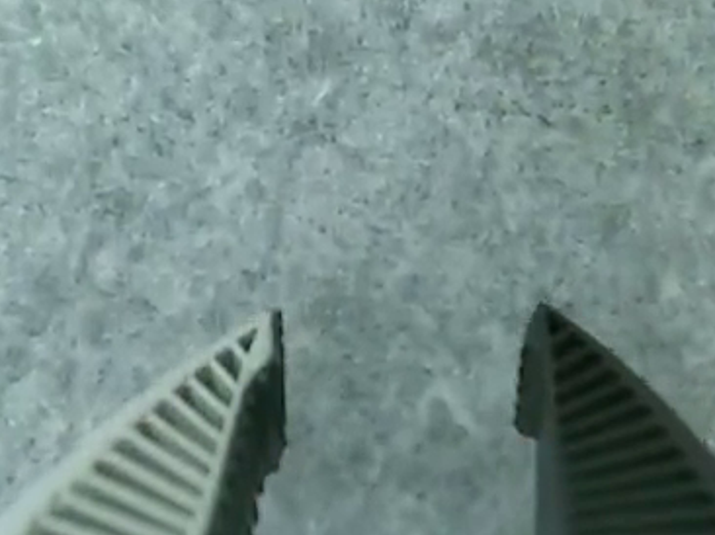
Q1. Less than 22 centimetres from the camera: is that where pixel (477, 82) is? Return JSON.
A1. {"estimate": true}

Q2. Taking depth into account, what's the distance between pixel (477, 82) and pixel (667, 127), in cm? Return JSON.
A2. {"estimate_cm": 3.8}

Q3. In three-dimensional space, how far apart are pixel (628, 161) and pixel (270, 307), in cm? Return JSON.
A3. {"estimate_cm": 7.1}

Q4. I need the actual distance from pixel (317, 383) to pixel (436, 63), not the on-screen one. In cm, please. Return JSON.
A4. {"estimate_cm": 6.0}

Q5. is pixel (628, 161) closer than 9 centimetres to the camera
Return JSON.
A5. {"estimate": false}

